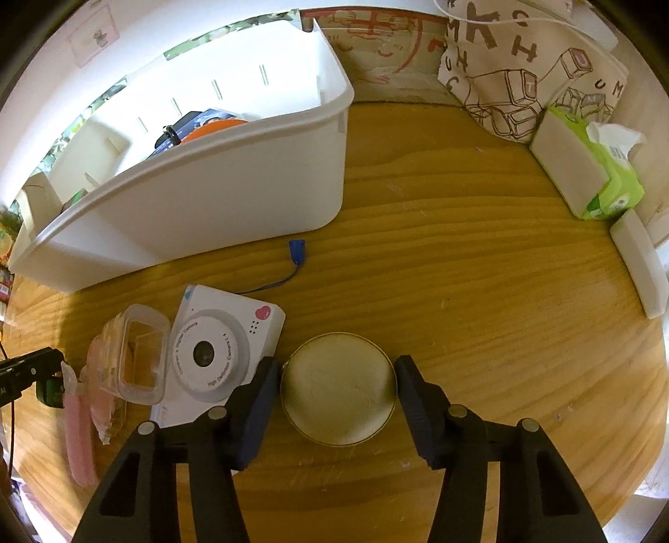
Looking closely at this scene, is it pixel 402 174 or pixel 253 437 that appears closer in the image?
pixel 253 437

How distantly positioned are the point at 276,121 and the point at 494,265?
0.471 feet

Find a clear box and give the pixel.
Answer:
(140, 360)

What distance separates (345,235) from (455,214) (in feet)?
0.25

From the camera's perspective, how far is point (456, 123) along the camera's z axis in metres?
0.19

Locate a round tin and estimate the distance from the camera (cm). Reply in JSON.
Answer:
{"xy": [338, 387], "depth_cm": 10.6}

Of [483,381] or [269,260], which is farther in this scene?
[269,260]

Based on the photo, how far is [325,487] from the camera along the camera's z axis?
0.349 ft

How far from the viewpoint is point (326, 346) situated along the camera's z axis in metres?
0.11

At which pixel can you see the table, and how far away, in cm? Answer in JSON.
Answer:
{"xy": [480, 312], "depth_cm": 13.2}

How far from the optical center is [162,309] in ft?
0.47

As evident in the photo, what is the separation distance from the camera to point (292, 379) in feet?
0.36

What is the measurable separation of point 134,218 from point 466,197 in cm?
20.6

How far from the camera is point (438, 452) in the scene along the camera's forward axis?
0.06m

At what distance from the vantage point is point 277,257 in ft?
0.49

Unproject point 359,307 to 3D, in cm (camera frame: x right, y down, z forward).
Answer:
(1.1, 0.7, 13.7)

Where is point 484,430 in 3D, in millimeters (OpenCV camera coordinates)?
(46, 42, 63)

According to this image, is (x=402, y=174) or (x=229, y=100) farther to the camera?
(x=229, y=100)

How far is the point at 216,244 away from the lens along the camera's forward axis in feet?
0.47

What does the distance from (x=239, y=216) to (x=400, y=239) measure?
0.09 meters
